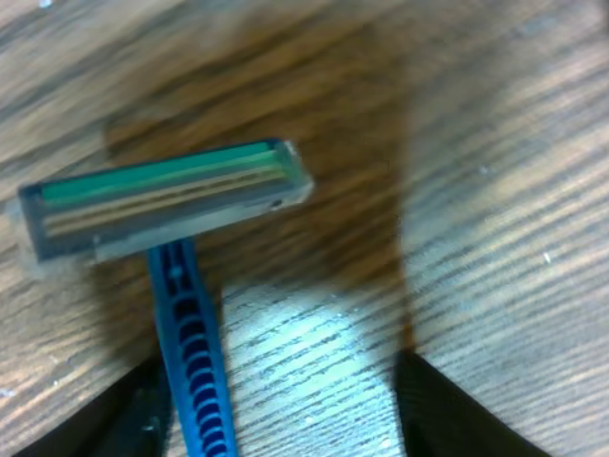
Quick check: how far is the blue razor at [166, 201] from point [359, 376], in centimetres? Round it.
6 centimetres
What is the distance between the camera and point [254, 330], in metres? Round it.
0.09 metres
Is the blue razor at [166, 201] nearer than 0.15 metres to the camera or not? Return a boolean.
true
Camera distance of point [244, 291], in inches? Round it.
3 inches
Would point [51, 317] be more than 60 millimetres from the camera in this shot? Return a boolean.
true
